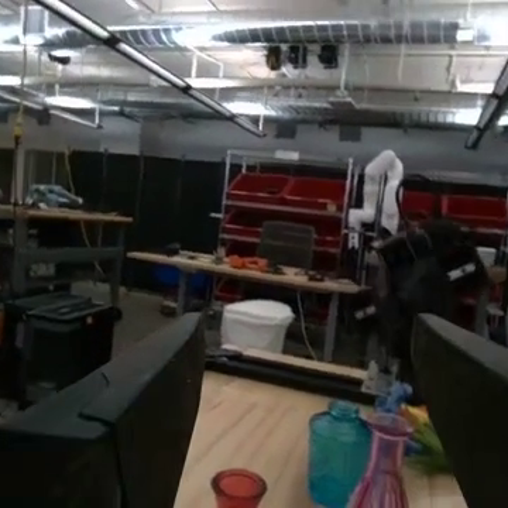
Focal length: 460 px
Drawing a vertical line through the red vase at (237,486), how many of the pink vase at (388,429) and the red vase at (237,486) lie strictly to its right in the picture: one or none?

one

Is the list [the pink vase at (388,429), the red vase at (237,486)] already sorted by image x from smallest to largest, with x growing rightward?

no

